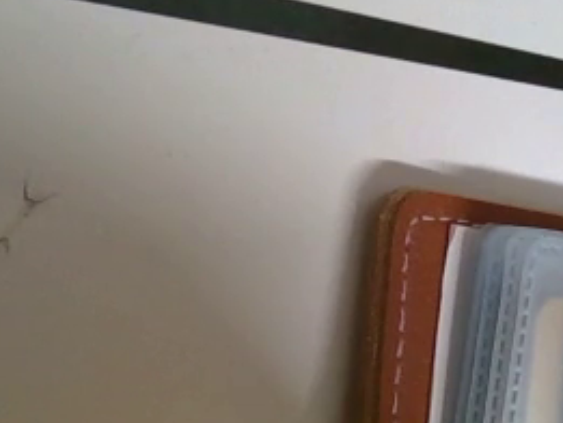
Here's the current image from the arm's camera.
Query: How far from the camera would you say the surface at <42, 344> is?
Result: 0.075 m
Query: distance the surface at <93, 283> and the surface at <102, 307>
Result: 0.002 m
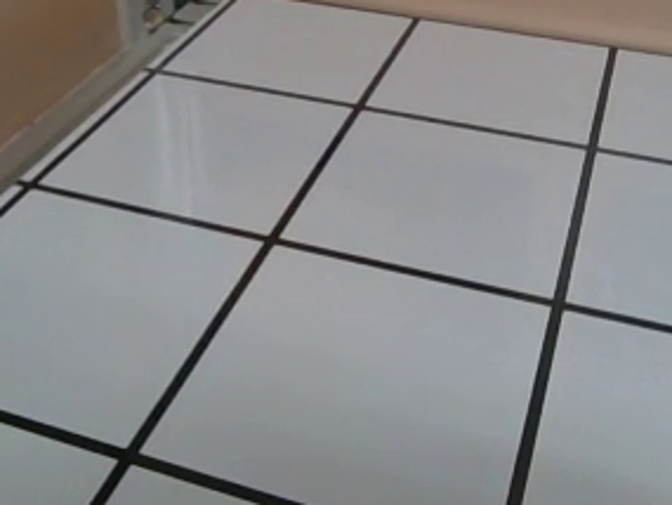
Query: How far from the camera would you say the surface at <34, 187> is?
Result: 0.357 m
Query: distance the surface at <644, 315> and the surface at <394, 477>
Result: 0.105 m
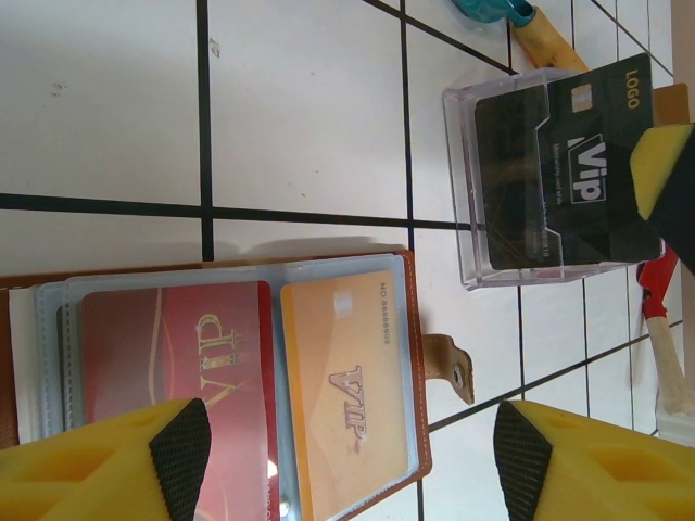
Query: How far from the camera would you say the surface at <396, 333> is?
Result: 0.179 m
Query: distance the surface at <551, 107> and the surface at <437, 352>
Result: 0.128 m
